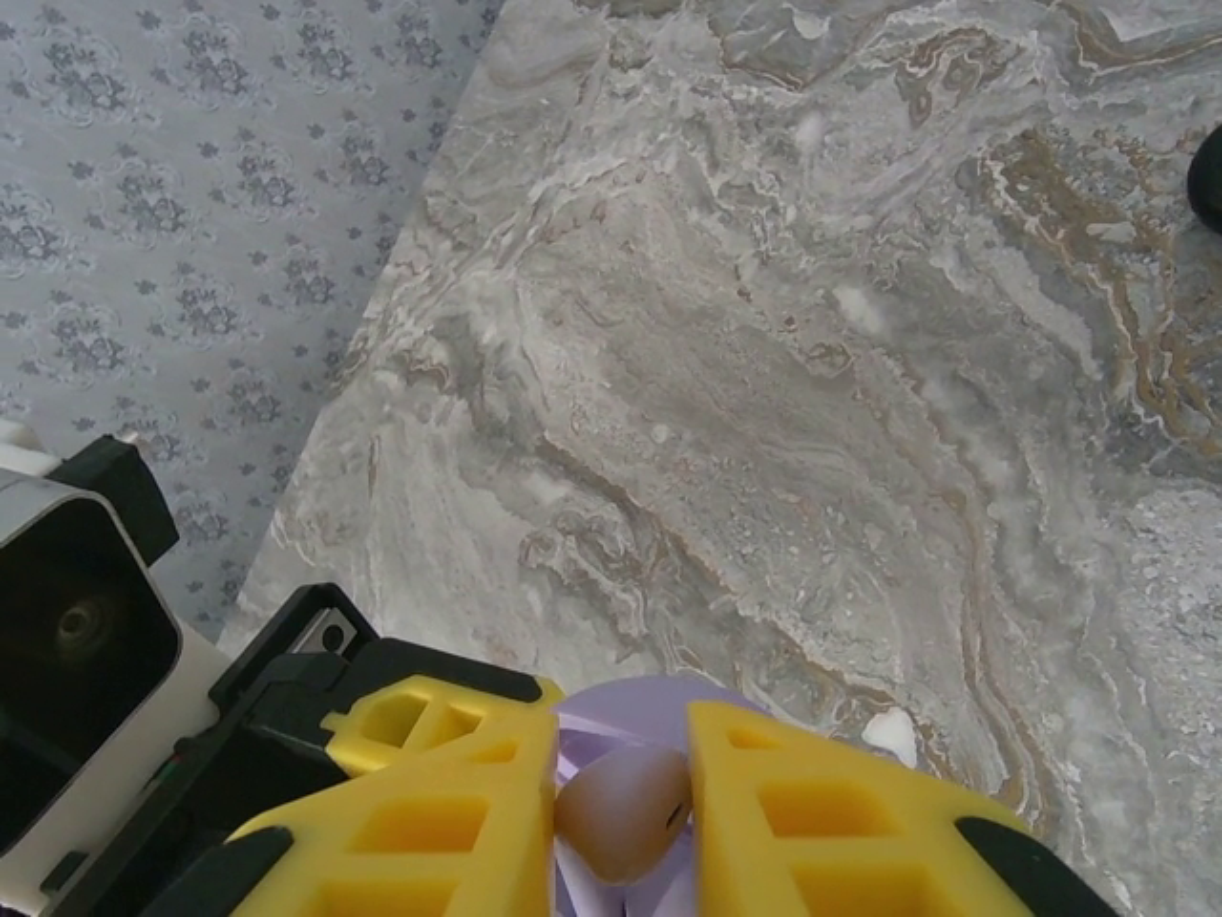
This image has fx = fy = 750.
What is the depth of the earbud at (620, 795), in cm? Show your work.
Actual size: about 1.3 cm
Endpoints: (591, 765), (669, 847)
Size in pixels = sqrt((669 - 591)^2 + (847 - 765)^2) = 113 px
Distance from the camera = focal length * actual size / size in pixels = 750 * 1.3 / 113 = 8.6 cm
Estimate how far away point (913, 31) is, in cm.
35.6
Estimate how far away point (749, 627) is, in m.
0.324
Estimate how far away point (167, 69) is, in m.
0.537
